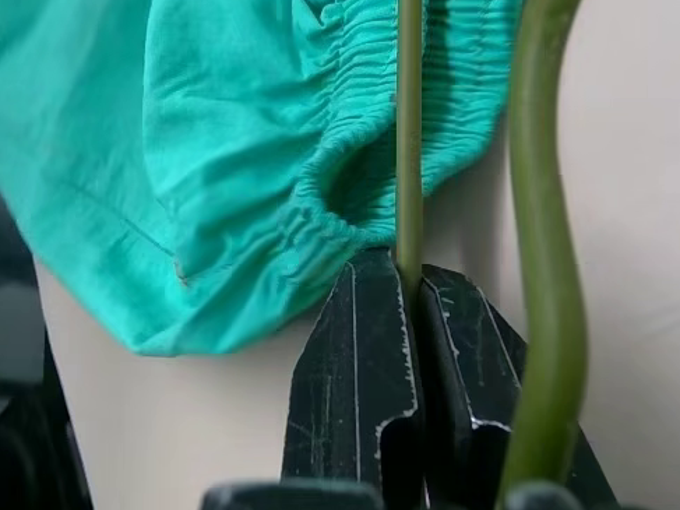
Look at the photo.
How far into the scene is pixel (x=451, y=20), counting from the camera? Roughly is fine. It's about 0.11 m away.
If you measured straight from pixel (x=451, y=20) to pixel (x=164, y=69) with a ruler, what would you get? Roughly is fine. About 0.08 m apart.
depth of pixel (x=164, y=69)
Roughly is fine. Its depth is about 0.14 m.
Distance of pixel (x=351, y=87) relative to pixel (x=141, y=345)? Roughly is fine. I'd say 0.09 m.
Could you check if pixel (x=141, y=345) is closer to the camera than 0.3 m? Yep.
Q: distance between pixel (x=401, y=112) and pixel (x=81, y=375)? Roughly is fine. About 0.16 m apart.
